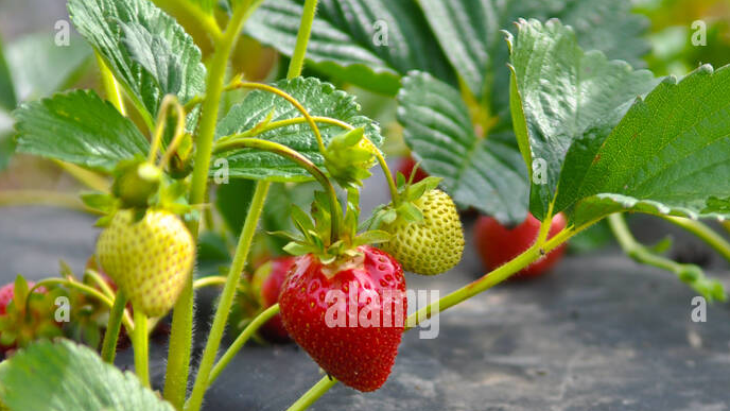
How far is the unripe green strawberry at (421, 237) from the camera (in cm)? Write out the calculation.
Edge pixels: (397, 260), (454, 203)
Physical span: about 2.1 cm
Span in pixels = sqrt((454 - 397)^2 + (260 - 203)^2) = 81 px
Focal length: about 2640 px
Depth = focal length * physical span / span in pixels = 2640 * 2.1 / 81 = 68.4 cm
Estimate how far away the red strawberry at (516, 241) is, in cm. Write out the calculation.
Edge pixels: (474, 247), (565, 247)
Physical span: about 3.0 cm
Span in pixels = 565 - 474 = 91 px
Depth = focal length * physical span / span in pixels = 2640 * 3.0 / 91 = 87.0 cm
